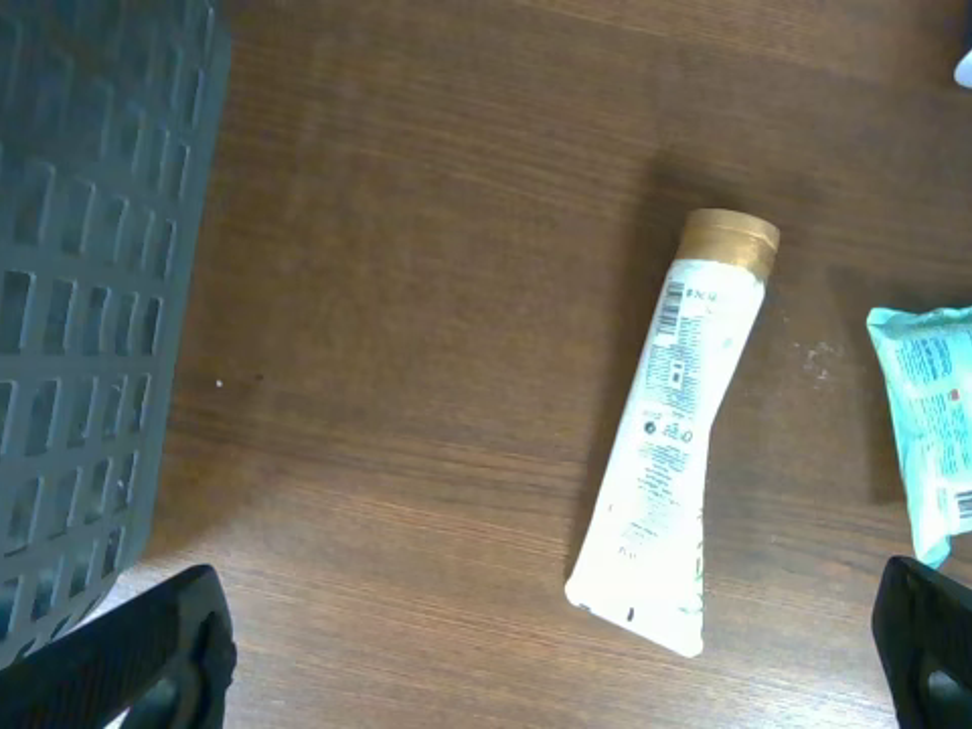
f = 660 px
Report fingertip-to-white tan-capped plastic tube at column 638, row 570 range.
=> Approximately 24.2 cm
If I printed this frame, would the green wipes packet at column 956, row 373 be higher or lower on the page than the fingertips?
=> Higher
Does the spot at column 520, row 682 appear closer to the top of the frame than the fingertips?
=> No
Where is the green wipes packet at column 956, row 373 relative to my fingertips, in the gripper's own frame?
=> 19.4 cm right, 7.0 cm down, 21.3 cm forward
